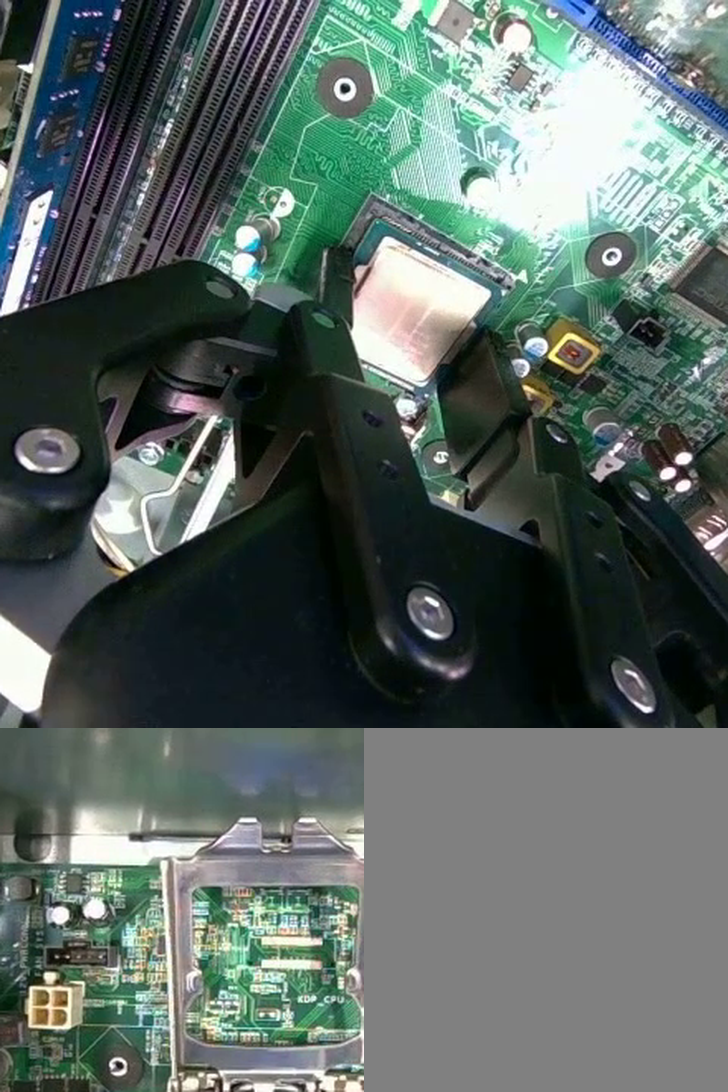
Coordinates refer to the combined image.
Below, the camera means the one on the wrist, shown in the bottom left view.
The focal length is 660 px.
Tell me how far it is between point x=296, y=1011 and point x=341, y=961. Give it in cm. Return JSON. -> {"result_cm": 1.7}
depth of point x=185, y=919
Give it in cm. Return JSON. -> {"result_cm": 14.8}
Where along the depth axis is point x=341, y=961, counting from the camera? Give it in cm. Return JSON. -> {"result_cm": 15.9}
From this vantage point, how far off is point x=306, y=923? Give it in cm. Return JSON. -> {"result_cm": 16.1}
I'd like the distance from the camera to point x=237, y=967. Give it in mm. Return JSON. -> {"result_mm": 161}
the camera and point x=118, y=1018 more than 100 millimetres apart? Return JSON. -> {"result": true}
